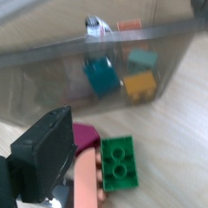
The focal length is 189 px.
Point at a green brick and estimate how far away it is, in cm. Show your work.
Pixel: (119, 164)
Opposite edges: (115, 138), (121, 189)
Size in pixels = √((121 - 115)² + (189 - 138)²) = 51 px
Physical size ≈ 4.7 cm
Depth = focal length · physical size / size in pixels = 189 · 4.7 / 51 = 17.4 cm
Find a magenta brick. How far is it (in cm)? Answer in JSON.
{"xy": [85, 135], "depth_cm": 18.2}
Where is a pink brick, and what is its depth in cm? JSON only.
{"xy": [86, 182], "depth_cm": 16.3}
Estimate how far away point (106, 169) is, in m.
0.18
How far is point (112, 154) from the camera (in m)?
0.18
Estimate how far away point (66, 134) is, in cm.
8.6
